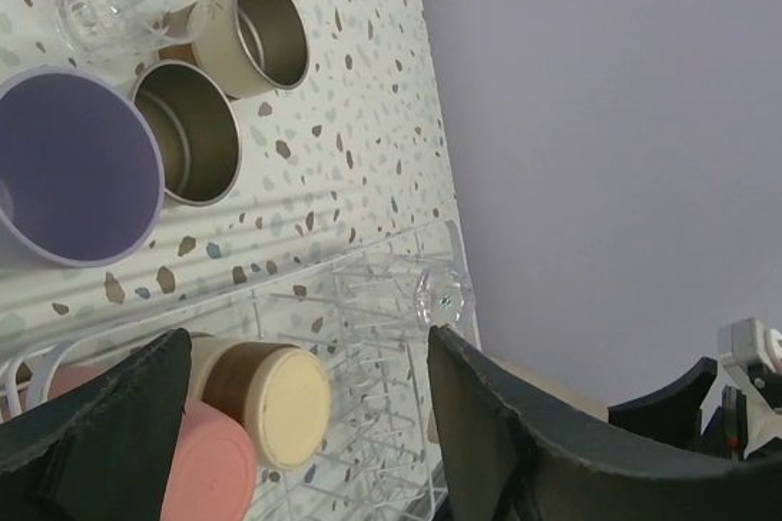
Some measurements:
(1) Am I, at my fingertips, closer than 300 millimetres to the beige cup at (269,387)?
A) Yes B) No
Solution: A) Yes
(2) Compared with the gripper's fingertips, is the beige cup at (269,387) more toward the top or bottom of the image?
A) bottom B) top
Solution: A) bottom
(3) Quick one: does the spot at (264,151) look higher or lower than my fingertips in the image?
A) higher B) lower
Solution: A) higher
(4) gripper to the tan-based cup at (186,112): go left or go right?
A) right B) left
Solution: B) left
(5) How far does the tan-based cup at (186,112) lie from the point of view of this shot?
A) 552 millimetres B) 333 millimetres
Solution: B) 333 millimetres
